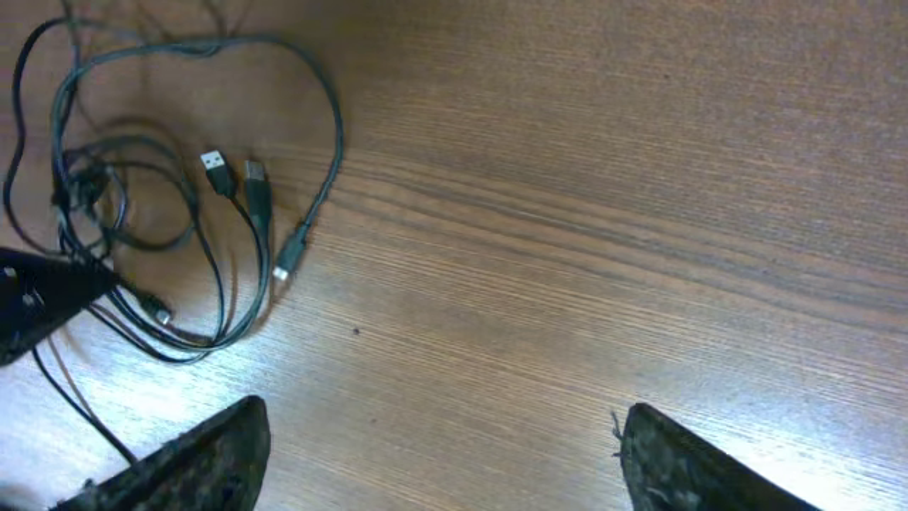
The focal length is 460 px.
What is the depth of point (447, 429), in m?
0.284
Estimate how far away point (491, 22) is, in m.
0.254
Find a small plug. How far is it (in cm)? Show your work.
Pixel: (219, 172)
Edges: (209, 152), (231, 197)
Size in the image = sqrt((231 - 209)^2 + (197 - 152)^2) = 50 px
True size: about 3.2 cm
Distance from the camera = focal length * true size / size in the image = 460 * 3.2 / 50 = 29.4 cm
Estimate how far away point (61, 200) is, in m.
0.343
